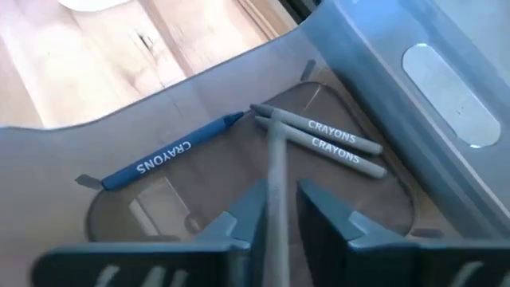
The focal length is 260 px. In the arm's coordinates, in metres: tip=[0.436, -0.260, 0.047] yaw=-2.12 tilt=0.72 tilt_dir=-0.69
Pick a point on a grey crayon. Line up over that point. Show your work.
Grey crayon: pixel (277, 175)
Going straight down, the gripper lands at: (269, 200)
Offset right in the image: about 0.005 m
Offset up in the image: about 0.016 m
Image right, in the arm's axes = (cos(yaw), sin(yaw)) = (cos(-2.12), sin(-2.12)) = (-0.522, -0.853)
Image up, in the arm's axes = (-sin(yaw), cos(yaw)) = (0.853, -0.522)
Move = offset right * image right + offset up * image up = 0.005 * (-0.522, -0.853) + 0.016 * (0.853, -0.522) = (0.011, -0.013) m
Goal = tip + move = (0.436, -0.260) + (0.011, -0.013) = (0.447, -0.273) m
Distance to move = sqrt(0.011^2 + (-0.013)^2) = 0.017 m
Lined up already (within 0.02 m)? 0.017 < 0.02, so yes
